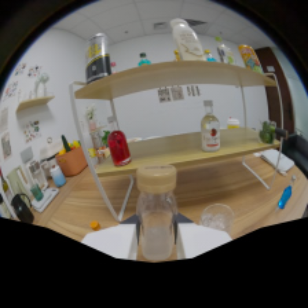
Query: Tell me how far it is between the red bottle located at 118,147 and the two-tier shelf located at 172,147. I need it in centimetres. Roughly is fine. Digits only.
Result: 12
Query: Does the red label located at 210,128 appear closer to the camera than the two-tier shelf located at 172,147 in this picture?
Result: yep
Query: Let me know the depth of the tan cap located at 157,180. I need it in centimetres. Roughly is fine. Digits only.
Result: 9
Query: What's the as-the-crow-flies distance from the spot at 99,64 to the red label located at 210,128 (centimetres)? Roughly is fine. Digits only.
Result: 24
Query: Camera-to-red bottle located at 118,147 range (centimetres)? Roughly is fine. Digits only.
Result: 22
Query: Roughly how far is the wooden table located at 227,189 from the tan cap located at 157,180 in the actual scene (centimetres)? Roughly is fine. Digits only.
Result: 33
